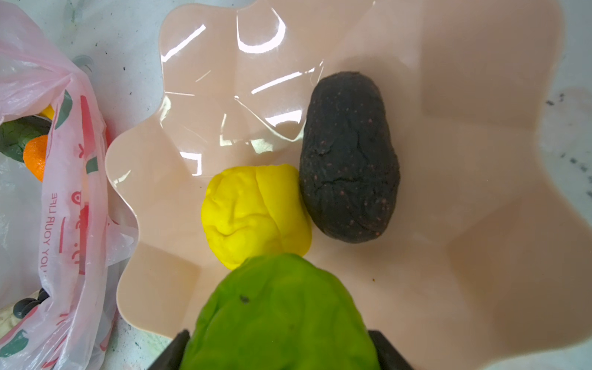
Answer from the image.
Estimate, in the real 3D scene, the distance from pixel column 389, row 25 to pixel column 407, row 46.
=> 1.5 cm
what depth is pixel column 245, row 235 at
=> 13.0 cm
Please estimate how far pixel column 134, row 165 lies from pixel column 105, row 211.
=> 8.1 cm
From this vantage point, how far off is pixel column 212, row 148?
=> 19.6 cm
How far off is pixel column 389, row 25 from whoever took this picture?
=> 14.6 cm
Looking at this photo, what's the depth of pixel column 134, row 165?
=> 17.6 cm
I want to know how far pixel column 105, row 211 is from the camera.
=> 21.8 cm
